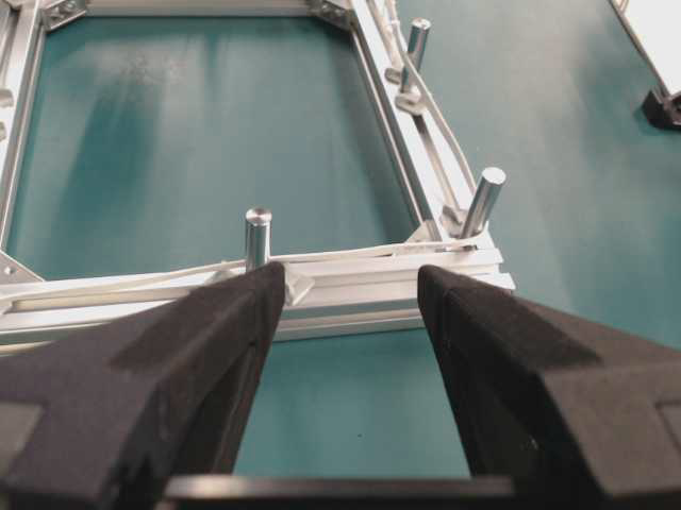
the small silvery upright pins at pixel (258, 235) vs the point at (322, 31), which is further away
point at (322, 31)
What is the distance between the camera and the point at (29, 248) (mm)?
391
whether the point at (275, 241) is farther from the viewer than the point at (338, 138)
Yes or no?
No
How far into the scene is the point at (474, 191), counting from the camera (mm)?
428
